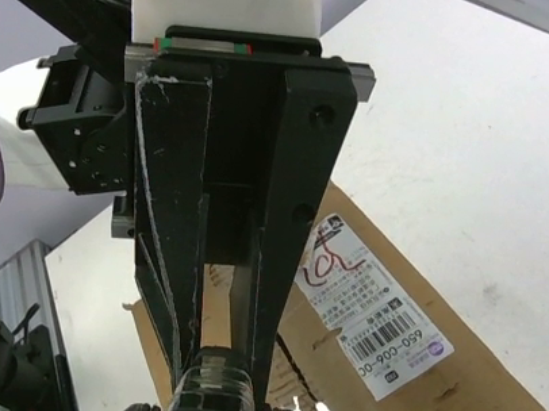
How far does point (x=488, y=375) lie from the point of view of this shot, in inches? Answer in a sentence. Point (x=488, y=375) sits 10.5 in from the camera.
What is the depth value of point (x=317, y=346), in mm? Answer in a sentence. The camera sees point (x=317, y=346) at a depth of 313 mm.
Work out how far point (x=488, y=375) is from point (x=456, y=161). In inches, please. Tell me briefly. Straight-line distance, point (x=488, y=375) to point (x=456, y=161): 13.4 in.
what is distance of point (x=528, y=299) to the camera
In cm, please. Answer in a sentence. The distance from the camera to point (x=528, y=299) is 46.4 cm.
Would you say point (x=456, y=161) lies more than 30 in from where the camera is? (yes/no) No
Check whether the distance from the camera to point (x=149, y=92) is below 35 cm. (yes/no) Yes
